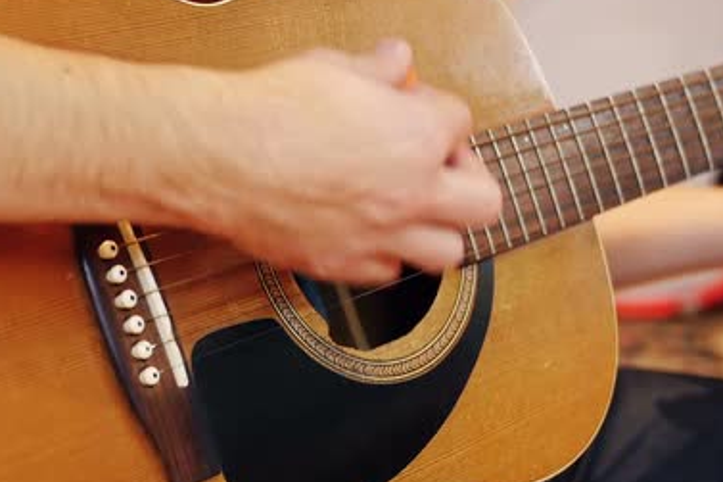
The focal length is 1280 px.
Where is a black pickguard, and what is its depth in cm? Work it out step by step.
Pixel: (319, 415)
Endpoints: (215, 438), (465, 381)
Size in the image = √((465 − 215)² + (438 − 381)²) = 256 px
Actual size ≈ 13.3 cm
Distance = focal length × actual size ÷ size in the image = 1280 × 13.3 ÷ 256 = 66.5 cm
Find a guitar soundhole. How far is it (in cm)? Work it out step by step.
Pixel: (373, 308)
Endpoints: (319, 313), (434, 300)
Size in the image = √((434 − 319)² + (313 − 300)²) = 116 px
Actual size ≈ 6.4 cm
Distance = focal length × actual size ÷ size in the image = 1280 × 6.4 ÷ 116 = 70.6 cm
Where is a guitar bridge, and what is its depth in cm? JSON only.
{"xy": [144, 348], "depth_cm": 61.0}
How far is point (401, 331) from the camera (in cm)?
71.2
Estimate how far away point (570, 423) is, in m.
0.77
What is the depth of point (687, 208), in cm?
92.7
